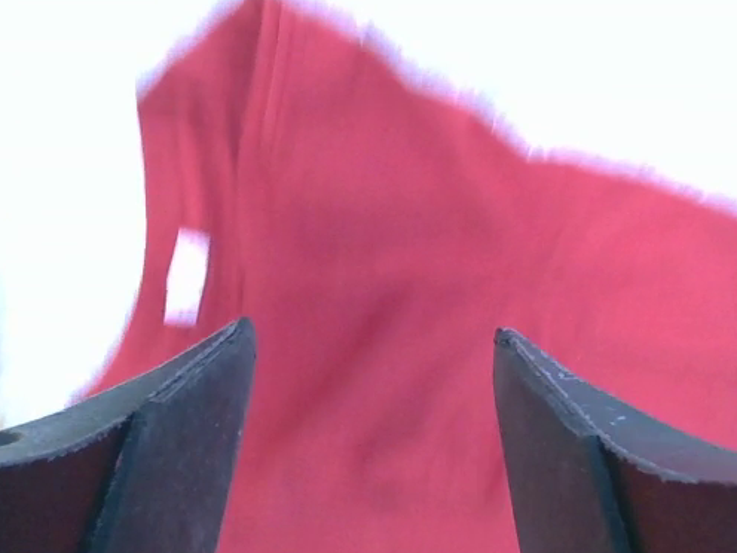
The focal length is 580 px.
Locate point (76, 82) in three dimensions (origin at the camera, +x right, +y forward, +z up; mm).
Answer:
(-127, 257, 85)

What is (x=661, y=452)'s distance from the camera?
72mm

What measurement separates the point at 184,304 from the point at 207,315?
1.1 centimetres

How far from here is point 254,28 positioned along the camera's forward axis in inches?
10.80

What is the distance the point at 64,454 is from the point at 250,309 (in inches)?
8.15

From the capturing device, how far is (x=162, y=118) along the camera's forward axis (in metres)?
0.264

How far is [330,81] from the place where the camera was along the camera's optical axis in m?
0.280

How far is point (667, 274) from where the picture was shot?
0.348 metres

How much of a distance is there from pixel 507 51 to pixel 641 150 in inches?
4.13

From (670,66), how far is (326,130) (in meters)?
0.226

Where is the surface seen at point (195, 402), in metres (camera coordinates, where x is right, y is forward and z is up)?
(-0.032, 0.109, -0.023)

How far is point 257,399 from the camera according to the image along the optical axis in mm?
282

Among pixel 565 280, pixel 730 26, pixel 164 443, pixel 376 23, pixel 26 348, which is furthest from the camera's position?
pixel 730 26

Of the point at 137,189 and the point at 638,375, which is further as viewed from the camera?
the point at 638,375

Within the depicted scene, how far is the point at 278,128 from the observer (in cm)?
26.7

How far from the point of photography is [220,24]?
27.1cm

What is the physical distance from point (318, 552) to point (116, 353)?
0.462 ft

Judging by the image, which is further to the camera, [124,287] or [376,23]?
[376,23]

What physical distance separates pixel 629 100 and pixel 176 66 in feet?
0.835

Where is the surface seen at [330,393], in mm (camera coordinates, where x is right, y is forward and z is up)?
(-19, 293, -58)

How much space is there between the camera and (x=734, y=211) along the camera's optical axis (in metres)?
0.367

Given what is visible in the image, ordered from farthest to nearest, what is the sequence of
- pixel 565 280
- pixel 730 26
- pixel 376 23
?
pixel 730 26, pixel 565 280, pixel 376 23

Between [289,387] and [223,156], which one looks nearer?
[223,156]
